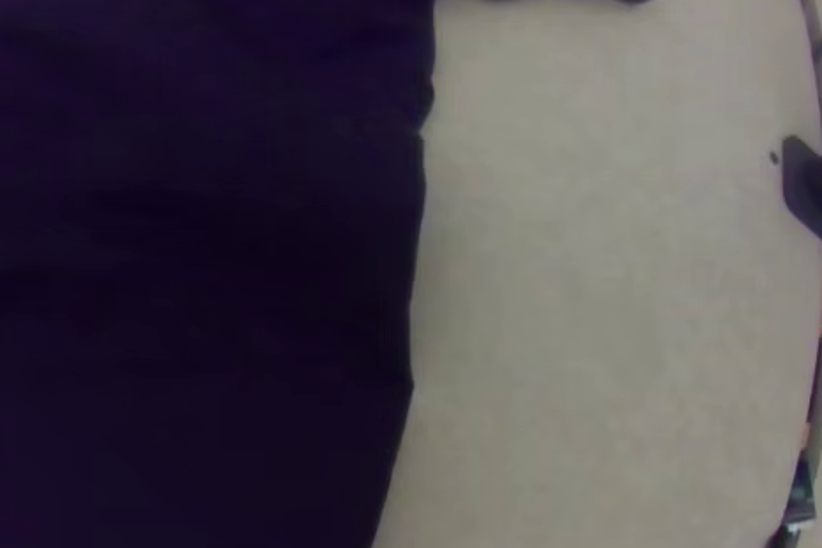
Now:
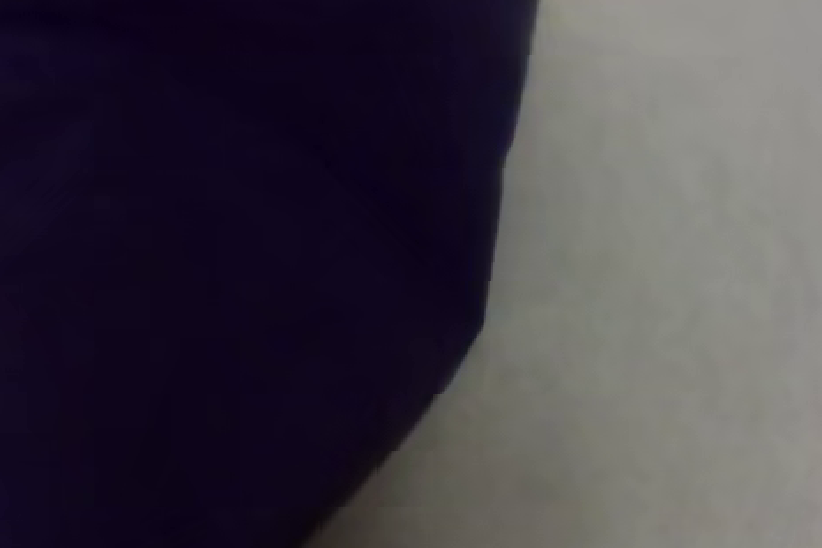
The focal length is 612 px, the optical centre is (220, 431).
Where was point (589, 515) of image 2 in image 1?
[478, 509]
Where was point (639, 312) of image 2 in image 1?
[508, 384]
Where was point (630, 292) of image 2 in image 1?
[502, 372]
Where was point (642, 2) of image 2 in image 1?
[532, 169]
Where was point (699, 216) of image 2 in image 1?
[557, 319]
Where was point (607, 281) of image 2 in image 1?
[486, 367]
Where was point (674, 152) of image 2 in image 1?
[541, 278]
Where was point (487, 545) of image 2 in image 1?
[411, 526]
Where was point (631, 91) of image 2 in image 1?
[514, 239]
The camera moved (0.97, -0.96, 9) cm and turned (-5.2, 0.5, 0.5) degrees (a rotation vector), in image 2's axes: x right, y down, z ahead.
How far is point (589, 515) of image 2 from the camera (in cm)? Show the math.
Same point in image 1: (478, 509)
Lens distortion: too large to triangulate
Depth by eye ≈ 11.5 cm
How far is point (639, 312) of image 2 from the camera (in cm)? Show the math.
Same point in image 1: (508, 384)
Lens distortion: too large to triangulate
Depth by eye ≈ 10.8 cm
